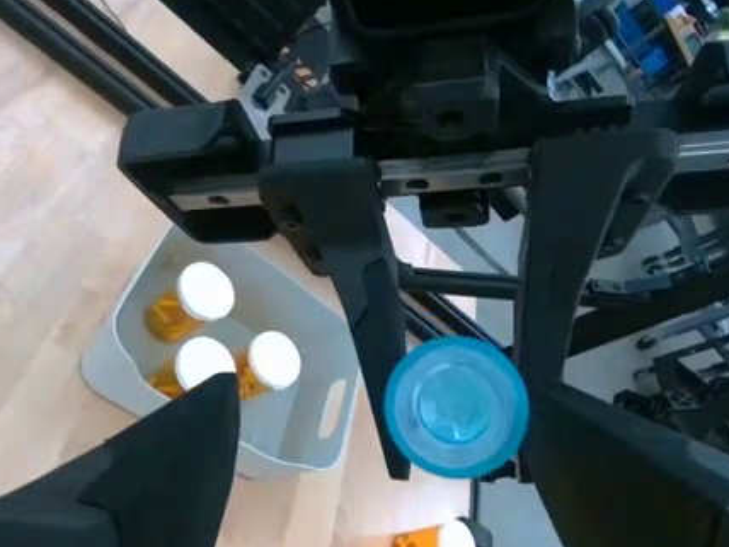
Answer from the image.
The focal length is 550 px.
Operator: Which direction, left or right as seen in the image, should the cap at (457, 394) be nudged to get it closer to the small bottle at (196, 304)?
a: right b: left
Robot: b
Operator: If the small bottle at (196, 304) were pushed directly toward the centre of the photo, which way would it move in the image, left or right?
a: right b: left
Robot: a
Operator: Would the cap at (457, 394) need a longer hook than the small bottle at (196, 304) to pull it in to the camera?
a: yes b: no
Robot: b
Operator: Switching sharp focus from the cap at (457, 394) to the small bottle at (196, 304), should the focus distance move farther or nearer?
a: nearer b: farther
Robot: b
